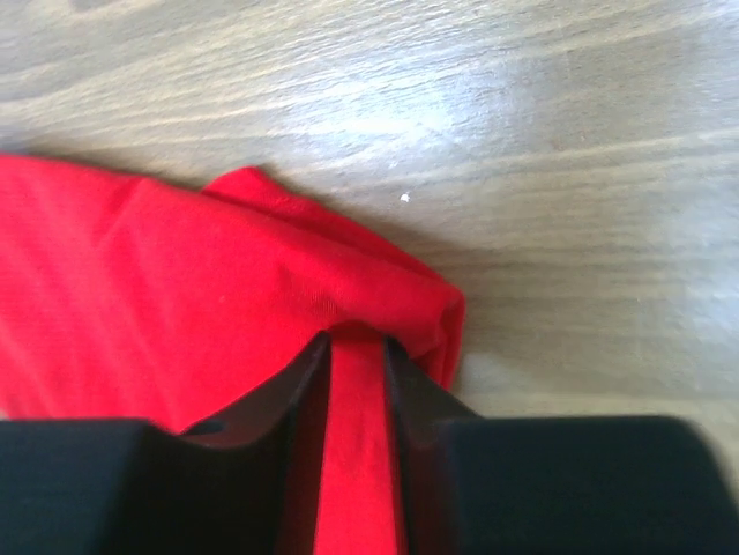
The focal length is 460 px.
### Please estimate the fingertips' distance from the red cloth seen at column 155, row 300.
The red cloth seen at column 155, row 300 is 8.5 cm away.

